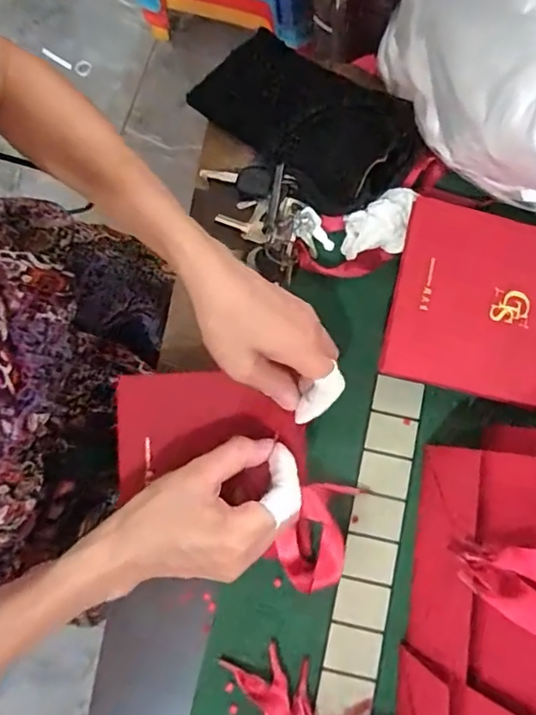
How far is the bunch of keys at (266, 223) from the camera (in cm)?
47.7
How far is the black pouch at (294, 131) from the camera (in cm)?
48.3
